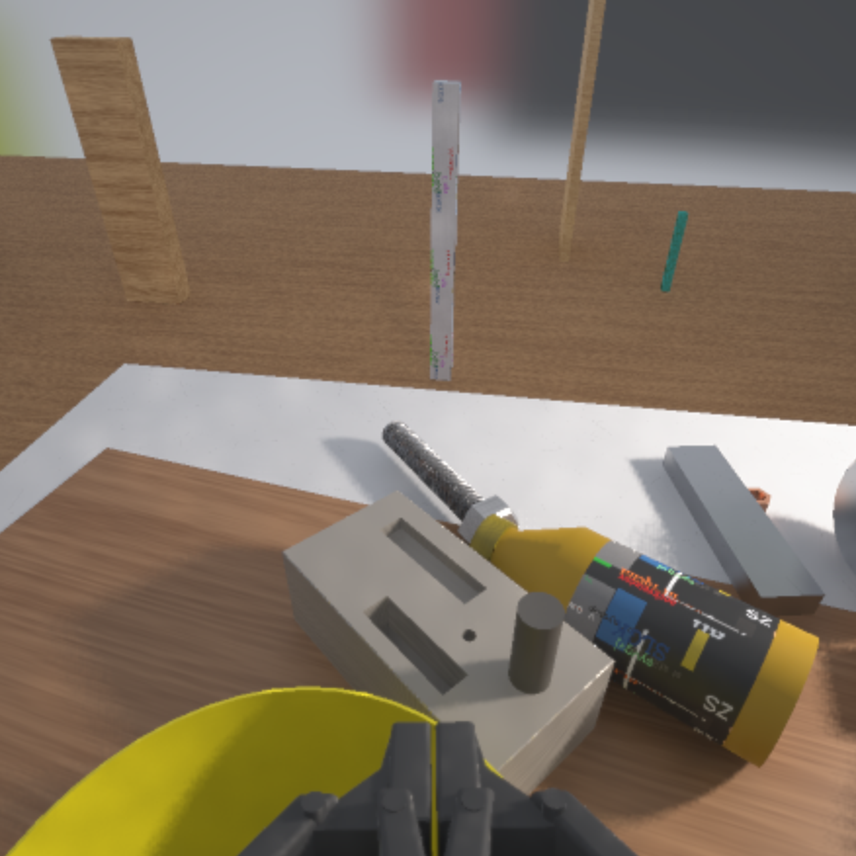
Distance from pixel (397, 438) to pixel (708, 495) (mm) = 203
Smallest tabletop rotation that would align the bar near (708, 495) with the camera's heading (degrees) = 3
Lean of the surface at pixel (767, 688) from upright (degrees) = 50
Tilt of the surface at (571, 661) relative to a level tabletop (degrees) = 0
